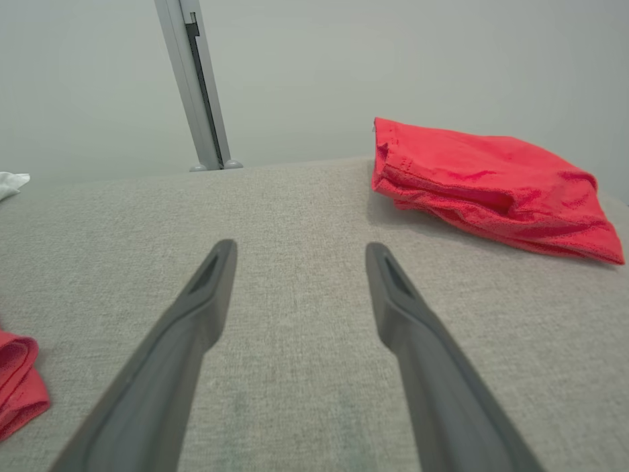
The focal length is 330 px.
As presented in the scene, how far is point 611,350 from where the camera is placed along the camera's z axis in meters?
0.165

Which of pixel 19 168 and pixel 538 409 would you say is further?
pixel 19 168

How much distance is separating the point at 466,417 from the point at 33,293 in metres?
0.258

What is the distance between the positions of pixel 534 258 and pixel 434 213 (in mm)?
70

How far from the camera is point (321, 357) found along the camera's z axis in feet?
0.544

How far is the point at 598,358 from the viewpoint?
162 mm

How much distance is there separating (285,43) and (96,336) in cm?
52.0

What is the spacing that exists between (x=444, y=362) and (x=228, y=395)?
0.119 metres

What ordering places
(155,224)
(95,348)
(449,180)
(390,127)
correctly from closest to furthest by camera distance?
(95,348), (449,180), (155,224), (390,127)

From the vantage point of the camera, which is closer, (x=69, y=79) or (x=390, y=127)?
(x=390, y=127)

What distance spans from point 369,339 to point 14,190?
0.440m

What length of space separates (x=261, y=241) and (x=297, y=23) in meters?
0.441

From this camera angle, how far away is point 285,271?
213 mm

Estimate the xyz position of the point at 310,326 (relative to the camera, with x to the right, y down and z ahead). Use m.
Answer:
(-0.003, 0.049, 0.180)

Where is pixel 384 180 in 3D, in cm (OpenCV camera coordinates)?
(4.9, -3.9, 22.8)

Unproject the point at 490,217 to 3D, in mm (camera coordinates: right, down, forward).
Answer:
(113, -12, 213)

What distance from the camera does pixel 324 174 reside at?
33.7 centimetres

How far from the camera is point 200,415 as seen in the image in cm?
14.5

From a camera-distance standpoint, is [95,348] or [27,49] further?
[27,49]

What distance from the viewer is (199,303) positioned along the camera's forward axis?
7.9 cm

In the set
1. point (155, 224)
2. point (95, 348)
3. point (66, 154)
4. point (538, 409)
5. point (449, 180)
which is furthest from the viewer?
point (66, 154)

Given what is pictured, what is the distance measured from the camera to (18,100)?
54.3 cm

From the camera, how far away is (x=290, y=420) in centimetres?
14.3
